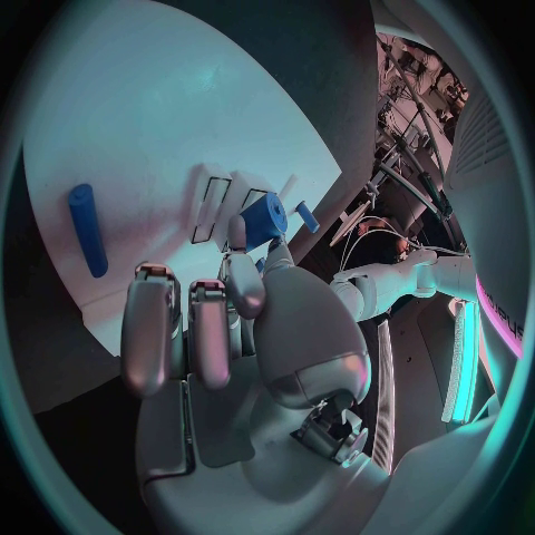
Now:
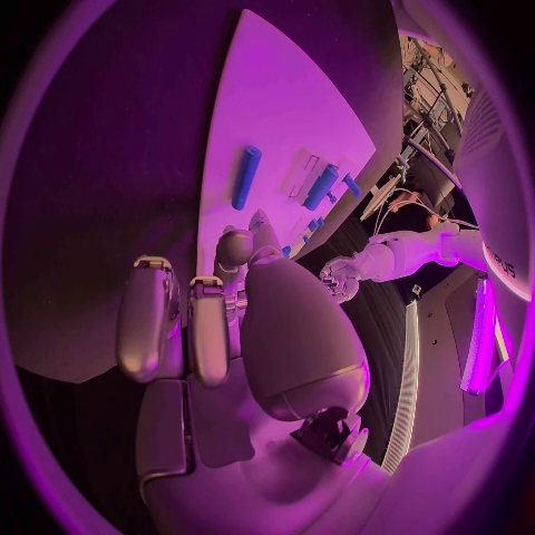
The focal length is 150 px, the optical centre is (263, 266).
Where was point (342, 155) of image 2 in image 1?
[293, 176]
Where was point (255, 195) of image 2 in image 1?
[135, 248]
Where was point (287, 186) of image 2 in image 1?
[189, 229]
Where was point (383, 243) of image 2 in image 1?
[351, 281]
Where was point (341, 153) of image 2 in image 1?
[287, 174]
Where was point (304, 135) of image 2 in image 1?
[196, 146]
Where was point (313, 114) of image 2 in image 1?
[206, 106]
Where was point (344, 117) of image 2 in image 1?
[282, 116]
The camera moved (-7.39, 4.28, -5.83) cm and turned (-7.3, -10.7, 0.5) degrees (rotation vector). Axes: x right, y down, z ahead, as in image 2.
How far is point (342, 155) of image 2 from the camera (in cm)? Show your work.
Same point in image 1: (293, 176)
Lens distortion: too large to triangulate
Estimated depth ≈ 21.0 cm
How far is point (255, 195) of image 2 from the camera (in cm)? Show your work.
Same point in image 1: (135, 248)
Lens distortion: too large to triangulate
Estimated depth ≈ 16.7 cm
